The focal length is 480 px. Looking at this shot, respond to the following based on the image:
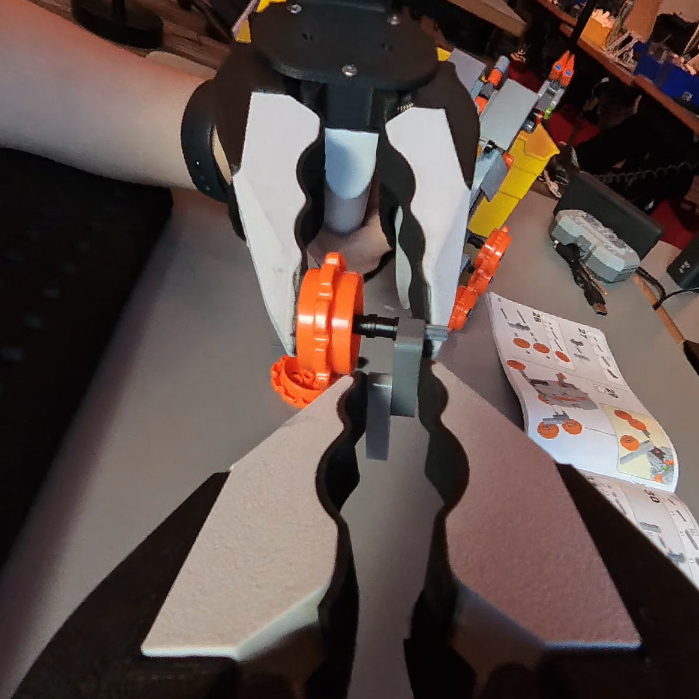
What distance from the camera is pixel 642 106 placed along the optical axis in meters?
2.542

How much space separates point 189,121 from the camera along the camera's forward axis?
308 millimetres

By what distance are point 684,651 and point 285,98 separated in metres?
0.197

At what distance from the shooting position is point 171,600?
2.69 inches

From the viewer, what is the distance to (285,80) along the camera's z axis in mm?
200

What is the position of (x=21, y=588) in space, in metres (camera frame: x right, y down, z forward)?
(-0.115, 0.087, 0.174)

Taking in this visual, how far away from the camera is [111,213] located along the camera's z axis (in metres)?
0.317

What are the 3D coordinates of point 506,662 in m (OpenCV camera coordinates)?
(0.022, 0.043, 0.059)

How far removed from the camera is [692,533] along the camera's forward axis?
0.278 m

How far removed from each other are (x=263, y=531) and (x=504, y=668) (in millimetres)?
43

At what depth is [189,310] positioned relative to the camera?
0.306 metres

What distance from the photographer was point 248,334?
306mm

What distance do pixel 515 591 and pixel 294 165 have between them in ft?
0.490

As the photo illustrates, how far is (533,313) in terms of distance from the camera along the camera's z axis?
432 millimetres

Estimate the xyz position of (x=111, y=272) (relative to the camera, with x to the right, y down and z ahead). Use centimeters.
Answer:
(-12.6, -3.7, 28.3)
